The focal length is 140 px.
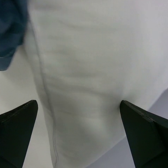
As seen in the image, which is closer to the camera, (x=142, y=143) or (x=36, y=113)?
(x=142, y=143)

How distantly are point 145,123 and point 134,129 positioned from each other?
21 millimetres

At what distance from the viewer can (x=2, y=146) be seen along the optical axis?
8.0cm

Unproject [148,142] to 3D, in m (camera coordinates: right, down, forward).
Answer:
(0.041, 0.037, 0.088)

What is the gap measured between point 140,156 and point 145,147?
0.01 meters

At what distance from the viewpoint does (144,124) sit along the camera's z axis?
9.2 cm

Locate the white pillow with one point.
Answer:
[90, 77]

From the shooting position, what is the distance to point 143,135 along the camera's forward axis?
3.70 inches

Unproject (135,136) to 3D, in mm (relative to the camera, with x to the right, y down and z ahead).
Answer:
(40, 41, 108)

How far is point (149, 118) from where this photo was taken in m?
0.09

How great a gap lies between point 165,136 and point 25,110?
10.1cm

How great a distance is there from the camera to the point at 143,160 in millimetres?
95

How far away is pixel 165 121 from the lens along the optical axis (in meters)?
0.09

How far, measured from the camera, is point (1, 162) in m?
0.08

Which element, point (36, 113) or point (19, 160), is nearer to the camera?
point (19, 160)

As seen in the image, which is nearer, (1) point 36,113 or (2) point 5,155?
(2) point 5,155

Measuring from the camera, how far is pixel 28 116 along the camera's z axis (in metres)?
0.12

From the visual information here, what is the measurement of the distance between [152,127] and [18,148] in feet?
0.31
